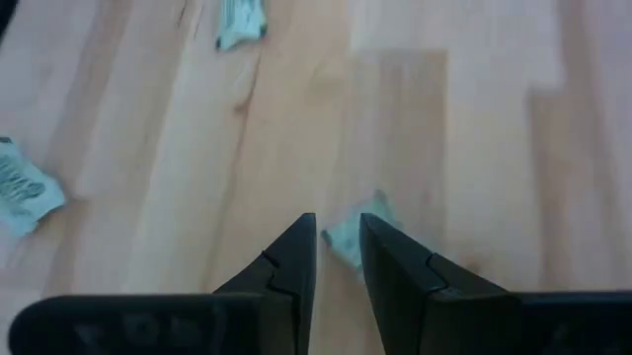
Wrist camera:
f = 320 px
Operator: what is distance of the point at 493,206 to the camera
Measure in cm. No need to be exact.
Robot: about 12 cm
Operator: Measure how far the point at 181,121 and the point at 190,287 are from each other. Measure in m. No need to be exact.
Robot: about 0.08 m
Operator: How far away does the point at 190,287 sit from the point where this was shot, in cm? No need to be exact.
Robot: about 13 cm
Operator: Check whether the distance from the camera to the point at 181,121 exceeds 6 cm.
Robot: yes
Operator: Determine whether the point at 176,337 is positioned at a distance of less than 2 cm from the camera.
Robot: no
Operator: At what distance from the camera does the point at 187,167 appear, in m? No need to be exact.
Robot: about 0.15 m
